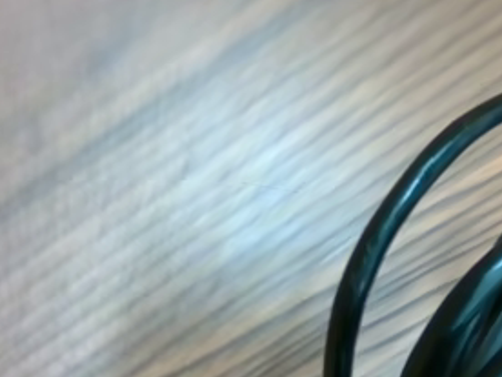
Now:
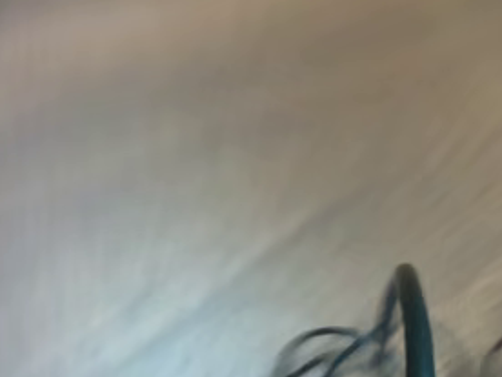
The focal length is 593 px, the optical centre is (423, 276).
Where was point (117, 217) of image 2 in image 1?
out of view
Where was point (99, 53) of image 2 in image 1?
out of view
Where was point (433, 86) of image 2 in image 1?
out of view
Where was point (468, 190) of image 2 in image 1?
out of view
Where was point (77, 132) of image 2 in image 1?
out of view
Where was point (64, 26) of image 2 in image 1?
out of view
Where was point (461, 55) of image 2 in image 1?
out of view
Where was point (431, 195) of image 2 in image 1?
out of view
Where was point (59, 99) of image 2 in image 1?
out of view
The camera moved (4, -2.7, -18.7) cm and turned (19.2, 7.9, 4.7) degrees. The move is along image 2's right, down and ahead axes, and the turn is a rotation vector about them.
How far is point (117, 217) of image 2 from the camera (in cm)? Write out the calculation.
Same point in image 1: out of view, so can't triangulate
Depth ≈ 43.8 cm
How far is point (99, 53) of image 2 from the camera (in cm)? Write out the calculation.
Same point in image 1: out of view, so can't triangulate
Depth ≈ 48.1 cm
